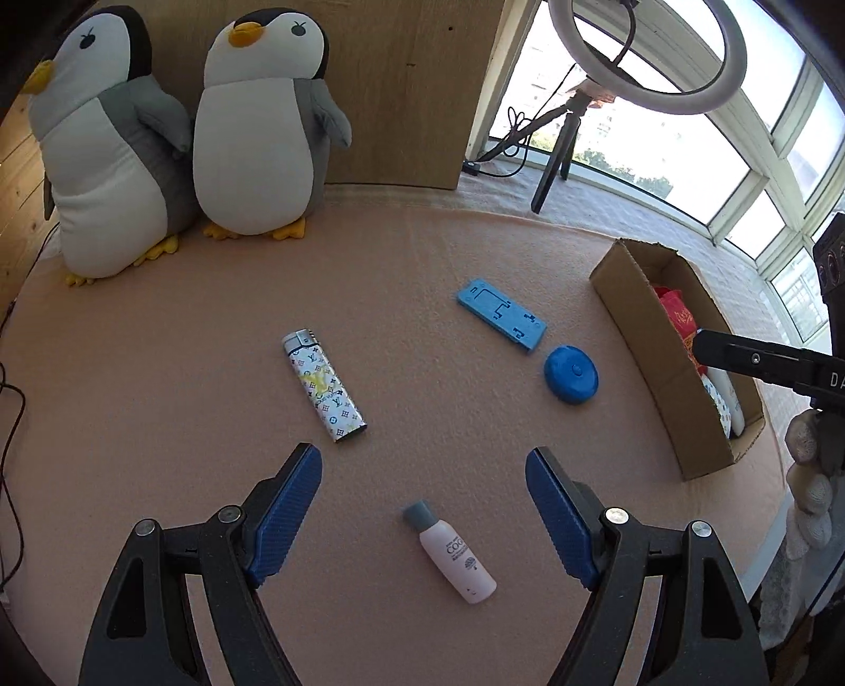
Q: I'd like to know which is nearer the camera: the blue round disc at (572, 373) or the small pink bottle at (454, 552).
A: the small pink bottle
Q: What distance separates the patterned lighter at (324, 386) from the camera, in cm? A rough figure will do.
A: ~19 cm
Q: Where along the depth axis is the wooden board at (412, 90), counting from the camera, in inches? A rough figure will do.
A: ~10 in
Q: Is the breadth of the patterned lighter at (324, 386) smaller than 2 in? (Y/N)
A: Y
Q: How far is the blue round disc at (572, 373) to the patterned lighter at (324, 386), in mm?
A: ~183 mm
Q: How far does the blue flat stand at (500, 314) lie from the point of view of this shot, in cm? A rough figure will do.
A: ~26 cm
